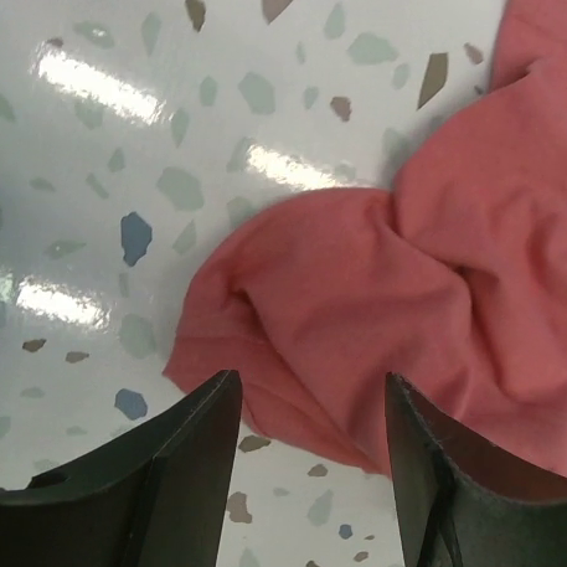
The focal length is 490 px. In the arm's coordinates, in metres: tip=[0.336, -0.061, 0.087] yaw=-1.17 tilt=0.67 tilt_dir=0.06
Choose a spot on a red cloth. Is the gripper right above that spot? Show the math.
Red cloth: pixel (323, 309)
Going straight down, the gripper lands at: (280, 331)
Offset right in the image: about 0.019 m
Offset up in the image: about 0.008 m
Image right, in the arm's axes = (cos(yaw), sin(yaw)) = (cos(-1.17), sin(-1.17)) = (0.390, -0.921)
Image up, in the arm's axes = (-sin(yaw), cos(yaw)) = (0.921, 0.390)
Move = offset right * image right + offset up * image up = 0.019 * (0.390, -0.921) + 0.008 * (0.921, 0.390) = (0.015, -0.014) m
New position = tip + move = (0.336, -0.061) + (0.015, -0.014) = (0.351, -0.075) m
Distance to move = sqrt(0.015^2 + (-0.014)^2) = 0.021 m
Lined up (within 0.02 m)? 0.021 >= 0.02, so no
